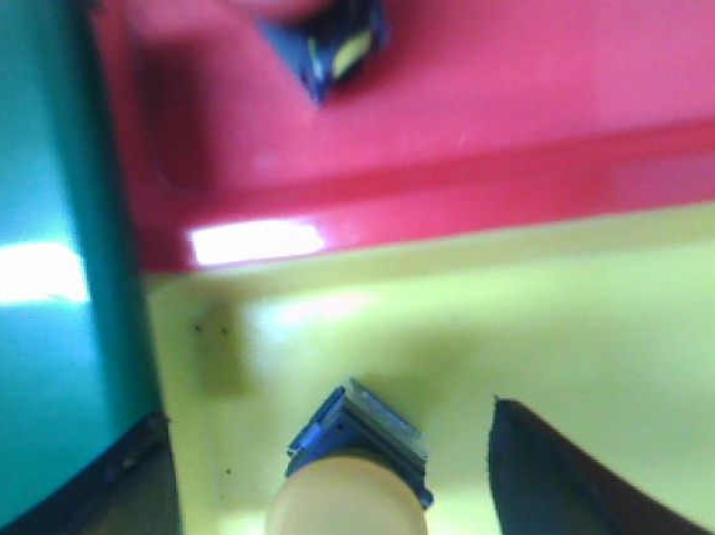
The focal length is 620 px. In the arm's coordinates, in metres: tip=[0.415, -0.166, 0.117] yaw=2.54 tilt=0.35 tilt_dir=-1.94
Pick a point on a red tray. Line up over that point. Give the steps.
Red tray: at (503, 113)
Where the gripper would land: (362, 371)
Offset right in the image ≈ 0.047 m
Offset up in the image ≈ 0.085 m
Image right, in the arm's axes = (cos(yaw), sin(yaw)) = (cos(2.54), sin(2.54)) = (-0.824, 0.566)
Image up, in the arm's axes = (-sin(yaw), cos(yaw)) = (-0.566, -0.824)
Move = offset right · image right + offset up · image up = 0.047 · (-0.824, 0.566) + 0.085 · (-0.566, -0.824) = (-0.087, -0.043) m
Target = tip + move = (0.415, -0.166) + (-0.087, -0.043) = (0.328, -0.209) m
Distance to move = √((-0.087)² + (-0.043)²) = 0.097 m
Lined up before the move (within 0.02 m)? 0.097 ≥ 0.02, so no
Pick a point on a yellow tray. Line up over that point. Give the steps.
Yellow tray: at (596, 320)
Where the gripper would land: (362, 371)
Offset right in the image ≈ 0.078 m
Offset up in the image ≈ 0.017 m
Image right, in the arm's axes = (cos(yaw), sin(yaw)) = (cos(2.54), sin(2.54)) = (-0.824, 0.566)
Image up, in the arm's axes = (-sin(yaw), cos(yaw)) = (-0.566, -0.824)
Move = offset right · image right + offset up · image up = 0.078 · (-0.824, 0.566) + 0.017 · (-0.566, -0.824) = (-0.074, 0.030) m
Target = tip + move = (0.415, -0.166) + (-0.074, 0.030) = (0.341, -0.136) m
Distance to move = √((-0.074)² + 0.030²) = 0.080 m
Lined up before the move (within 0.02 m)? 0.080 ≥ 0.02, so no
